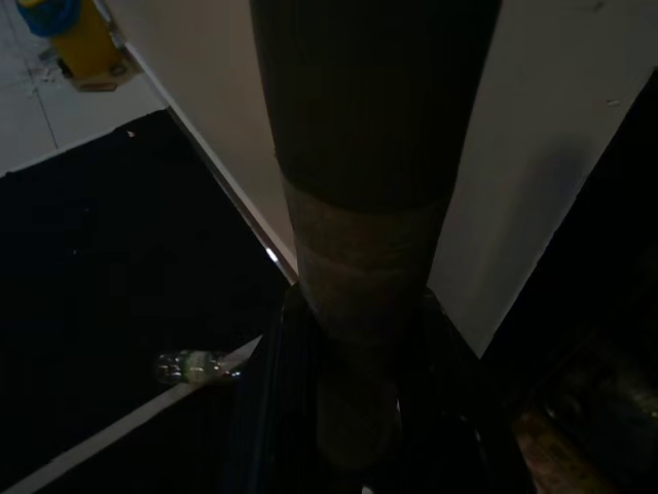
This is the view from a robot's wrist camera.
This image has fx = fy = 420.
The estimated depth of the plastic bottle at (x=190, y=364) from the camera is 66.2 cm.
How much farther pixel (x=212, y=151) is than the thick dark broom handle at (x=360, y=236) from the camera: 89.7 cm.
The scene depth at pixel (x=218, y=373) is 65.7 cm.
In this image, the depth of pixel (x=349, y=286) is roughly 6.4 cm.
The estimated distance from the plastic bottle at (x=190, y=364) to the thick dark broom handle at (x=360, y=236) is 67.4 cm.
Looking at pixel (x=207, y=354) and pixel (x=398, y=278), the camera sits closer to pixel (x=398, y=278).
The distance of pixel (x=349, y=286) from pixel (x=207, y=354) is about 66.5 cm.
